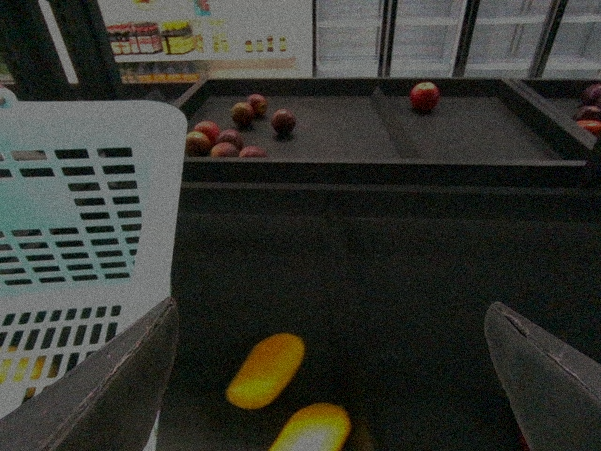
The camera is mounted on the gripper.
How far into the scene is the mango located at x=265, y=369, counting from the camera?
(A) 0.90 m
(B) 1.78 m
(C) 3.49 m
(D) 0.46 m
D
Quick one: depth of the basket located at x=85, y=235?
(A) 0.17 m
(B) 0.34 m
B
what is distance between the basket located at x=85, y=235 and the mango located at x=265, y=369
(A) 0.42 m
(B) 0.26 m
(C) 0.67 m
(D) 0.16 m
B
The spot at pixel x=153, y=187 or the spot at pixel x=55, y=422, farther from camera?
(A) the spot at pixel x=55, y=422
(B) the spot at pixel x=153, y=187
B
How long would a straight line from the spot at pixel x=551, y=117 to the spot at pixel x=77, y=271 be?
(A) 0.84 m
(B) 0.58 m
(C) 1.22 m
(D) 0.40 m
C
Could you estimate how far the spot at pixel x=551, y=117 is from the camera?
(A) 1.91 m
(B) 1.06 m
B
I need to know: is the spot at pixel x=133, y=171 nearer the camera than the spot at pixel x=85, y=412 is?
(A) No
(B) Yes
A
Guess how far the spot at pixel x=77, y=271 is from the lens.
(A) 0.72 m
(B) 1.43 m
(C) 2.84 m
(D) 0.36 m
D
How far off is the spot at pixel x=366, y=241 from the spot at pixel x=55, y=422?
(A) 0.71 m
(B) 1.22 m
A
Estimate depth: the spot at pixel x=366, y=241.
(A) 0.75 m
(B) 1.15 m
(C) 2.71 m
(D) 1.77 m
A
